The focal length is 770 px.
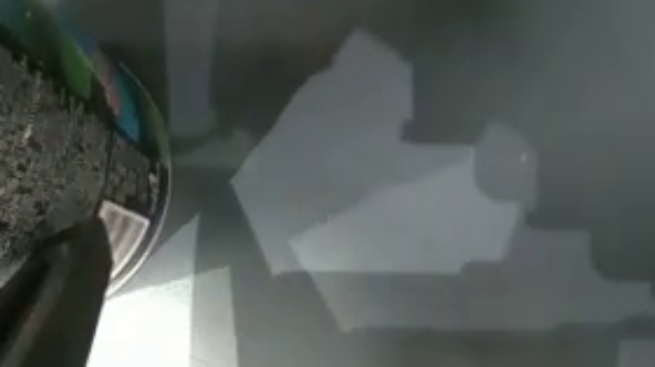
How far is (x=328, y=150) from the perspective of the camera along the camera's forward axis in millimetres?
198

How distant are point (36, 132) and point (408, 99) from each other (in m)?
0.106

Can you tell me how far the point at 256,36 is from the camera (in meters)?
0.205

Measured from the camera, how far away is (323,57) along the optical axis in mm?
203

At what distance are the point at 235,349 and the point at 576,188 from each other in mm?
96

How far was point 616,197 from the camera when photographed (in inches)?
7.52

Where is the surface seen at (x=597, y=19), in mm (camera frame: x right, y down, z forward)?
(71, -42, 201)

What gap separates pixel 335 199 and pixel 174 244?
43 mm

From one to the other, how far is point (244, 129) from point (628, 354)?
0.112 meters

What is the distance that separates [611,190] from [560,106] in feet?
0.083

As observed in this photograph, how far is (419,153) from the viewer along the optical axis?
197 millimetres

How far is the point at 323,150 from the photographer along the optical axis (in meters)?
0.199

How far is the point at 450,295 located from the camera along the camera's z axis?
18.9 cm

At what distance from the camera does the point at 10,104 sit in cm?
10.9

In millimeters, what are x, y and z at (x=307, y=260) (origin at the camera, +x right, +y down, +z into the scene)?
(-5, 20, 193)

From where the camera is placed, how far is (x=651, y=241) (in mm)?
187

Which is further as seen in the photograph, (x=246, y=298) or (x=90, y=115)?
(x=246, y=298)

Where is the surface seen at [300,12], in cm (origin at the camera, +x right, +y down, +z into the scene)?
(-0.7, -4.4, 20.6)

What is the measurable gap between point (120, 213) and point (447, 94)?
89 mm

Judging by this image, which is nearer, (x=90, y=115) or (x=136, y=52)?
(x=90, y=115)
